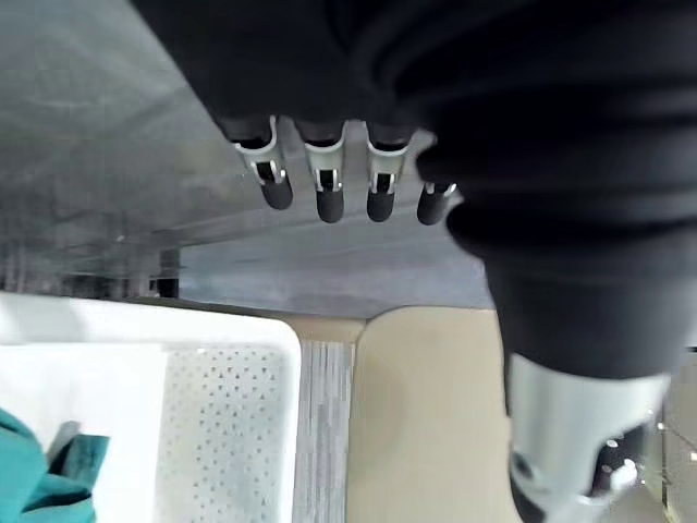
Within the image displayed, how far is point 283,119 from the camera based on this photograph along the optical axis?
11.0cm

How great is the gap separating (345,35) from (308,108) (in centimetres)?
2.0

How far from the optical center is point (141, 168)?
0.447ft

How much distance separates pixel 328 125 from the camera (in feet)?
0.269

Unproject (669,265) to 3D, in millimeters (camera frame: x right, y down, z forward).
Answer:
(41, 0, 44)

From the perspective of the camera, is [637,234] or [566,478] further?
[566,478]

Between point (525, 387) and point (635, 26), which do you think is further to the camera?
point (525, 387)

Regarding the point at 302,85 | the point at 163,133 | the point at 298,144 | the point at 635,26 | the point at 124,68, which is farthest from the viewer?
the point at 298,144

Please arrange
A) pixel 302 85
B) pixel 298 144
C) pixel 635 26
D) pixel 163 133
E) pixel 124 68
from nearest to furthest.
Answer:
1. pixel 635 26
2. pixel 302 85
3. pixel 124 68
4. pixel 163 133
5. pixel 298 144

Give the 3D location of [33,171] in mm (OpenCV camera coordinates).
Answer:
(-134, -40, 134)

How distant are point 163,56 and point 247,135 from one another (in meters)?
0.027

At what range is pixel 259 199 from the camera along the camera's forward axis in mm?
192

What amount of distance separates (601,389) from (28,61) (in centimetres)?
15.2

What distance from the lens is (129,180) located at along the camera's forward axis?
0.473ft

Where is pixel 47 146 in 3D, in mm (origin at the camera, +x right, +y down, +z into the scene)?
(-113, -44, 118)

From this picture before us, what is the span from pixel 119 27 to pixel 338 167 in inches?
3.12

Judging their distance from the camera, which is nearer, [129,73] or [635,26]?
[635,26]

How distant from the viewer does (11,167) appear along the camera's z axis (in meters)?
0.130

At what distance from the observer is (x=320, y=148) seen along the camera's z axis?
0.424ft

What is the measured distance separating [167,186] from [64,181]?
0.039 meters

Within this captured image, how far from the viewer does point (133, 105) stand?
101mm

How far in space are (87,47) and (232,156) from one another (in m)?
0.081

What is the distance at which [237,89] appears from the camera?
6.4 cm
